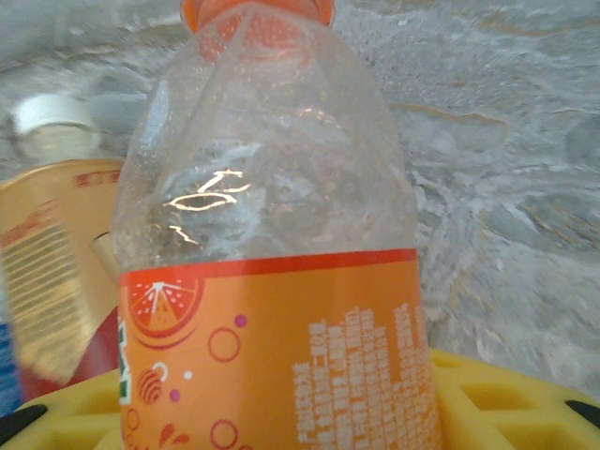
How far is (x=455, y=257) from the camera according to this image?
0.524 feet

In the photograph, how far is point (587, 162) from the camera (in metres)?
0.15

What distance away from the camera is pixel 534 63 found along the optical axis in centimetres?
16.1

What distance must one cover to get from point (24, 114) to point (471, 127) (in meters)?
0.20

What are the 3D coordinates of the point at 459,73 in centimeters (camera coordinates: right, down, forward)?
(7.3, -7.0, 16.7)

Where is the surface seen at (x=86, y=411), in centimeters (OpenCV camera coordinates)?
(-3.8, 3.3, 6.4)

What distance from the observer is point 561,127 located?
156 mm

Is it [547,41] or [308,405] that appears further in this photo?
[547,41]

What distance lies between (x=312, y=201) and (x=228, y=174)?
0.01 metres

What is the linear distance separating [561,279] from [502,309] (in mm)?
26

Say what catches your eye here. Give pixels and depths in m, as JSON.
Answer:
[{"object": "orange-labelled bottle", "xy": [272, 281], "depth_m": 0.050}]

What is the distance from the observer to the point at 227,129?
0.07 meters

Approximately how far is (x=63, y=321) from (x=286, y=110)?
11.1cm

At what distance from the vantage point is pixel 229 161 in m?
0.06

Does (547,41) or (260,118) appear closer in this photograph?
(260,118)

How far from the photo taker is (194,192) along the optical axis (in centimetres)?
6.0

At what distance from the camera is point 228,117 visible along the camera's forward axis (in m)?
0.07

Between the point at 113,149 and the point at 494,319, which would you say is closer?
the point at 494,319
